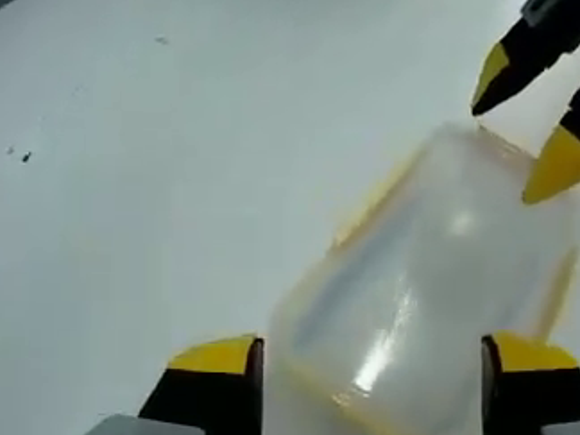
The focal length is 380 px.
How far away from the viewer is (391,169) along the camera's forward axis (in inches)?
11.32

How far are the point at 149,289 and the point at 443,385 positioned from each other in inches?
7.85

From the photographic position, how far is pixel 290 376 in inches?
8.47

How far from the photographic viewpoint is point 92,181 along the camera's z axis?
306 mm

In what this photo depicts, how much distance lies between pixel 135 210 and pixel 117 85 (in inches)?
6.90

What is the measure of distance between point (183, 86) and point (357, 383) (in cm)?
30.9

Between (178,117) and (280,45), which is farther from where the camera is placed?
(280,45)

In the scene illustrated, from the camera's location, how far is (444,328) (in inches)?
8.61

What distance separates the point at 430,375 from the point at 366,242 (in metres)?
0.10

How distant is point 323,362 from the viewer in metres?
0.22

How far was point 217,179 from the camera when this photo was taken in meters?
0.29

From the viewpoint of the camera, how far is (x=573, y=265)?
224mm

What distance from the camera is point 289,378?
215mm

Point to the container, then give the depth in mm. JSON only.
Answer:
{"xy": [419, 292], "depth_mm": 233}

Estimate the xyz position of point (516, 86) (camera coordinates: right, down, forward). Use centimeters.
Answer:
(13.7, -7.9, 19.2)

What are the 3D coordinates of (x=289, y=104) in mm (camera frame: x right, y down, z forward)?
(-3, -101, 334)

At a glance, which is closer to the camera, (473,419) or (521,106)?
(473,419)

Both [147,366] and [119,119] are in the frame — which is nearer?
[147,366]
